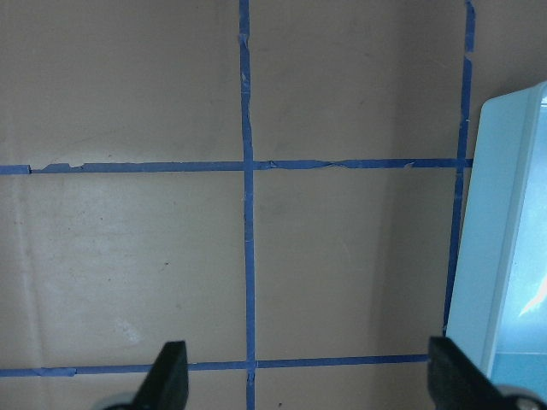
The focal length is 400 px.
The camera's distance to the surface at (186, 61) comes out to 41 cm.
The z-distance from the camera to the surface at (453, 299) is 47 cm.
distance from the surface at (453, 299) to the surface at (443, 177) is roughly 15 cm
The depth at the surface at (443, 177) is 45 cm.
